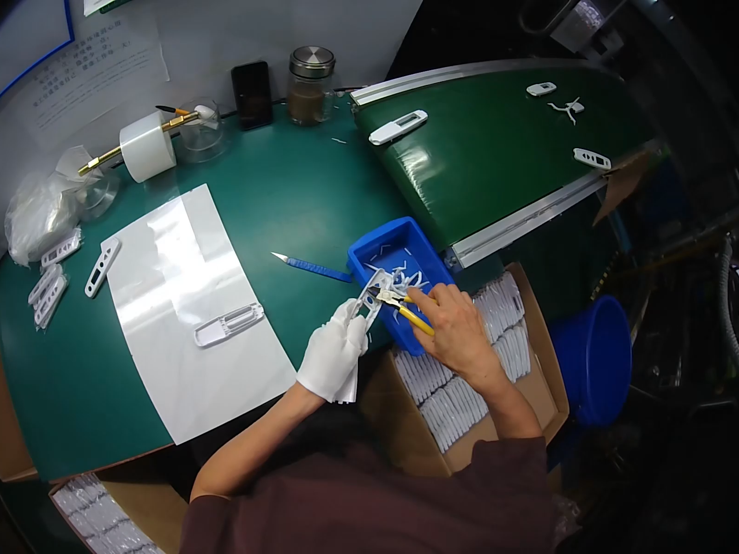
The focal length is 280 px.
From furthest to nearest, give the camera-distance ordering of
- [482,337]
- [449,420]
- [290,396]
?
1. [449,420]
2. [482,337]
3. [290,396]

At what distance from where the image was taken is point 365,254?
470 mm

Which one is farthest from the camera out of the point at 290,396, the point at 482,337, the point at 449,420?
the point at 449,420

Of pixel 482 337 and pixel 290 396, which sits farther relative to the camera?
pixel 482 337

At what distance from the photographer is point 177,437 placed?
1.050ft

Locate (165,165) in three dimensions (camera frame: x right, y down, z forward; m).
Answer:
(-0.356, -0.205, 0.378)

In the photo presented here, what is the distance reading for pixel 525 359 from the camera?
615 millimetres

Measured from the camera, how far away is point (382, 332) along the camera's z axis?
0.474 meters

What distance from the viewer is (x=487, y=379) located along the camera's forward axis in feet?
1.025

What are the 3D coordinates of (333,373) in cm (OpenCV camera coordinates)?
(-4.0, 10.9, 30.6)

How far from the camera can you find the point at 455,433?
0.514m

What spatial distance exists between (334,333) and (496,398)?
8.87 inches

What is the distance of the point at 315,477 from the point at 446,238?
1.291 ft

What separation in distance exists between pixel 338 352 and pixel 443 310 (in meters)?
0.136

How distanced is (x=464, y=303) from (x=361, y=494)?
259 millimetres

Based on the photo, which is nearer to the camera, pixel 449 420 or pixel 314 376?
pixel 314 376

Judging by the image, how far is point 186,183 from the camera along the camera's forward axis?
44.0 cm

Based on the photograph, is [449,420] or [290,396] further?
[449,420]

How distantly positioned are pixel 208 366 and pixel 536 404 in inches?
30.34

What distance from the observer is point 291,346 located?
16.68 inches

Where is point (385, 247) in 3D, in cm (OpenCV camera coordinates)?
(2.9, -5.3, 51.4)

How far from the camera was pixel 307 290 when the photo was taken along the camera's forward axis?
0.452 metres

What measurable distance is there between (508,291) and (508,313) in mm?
54
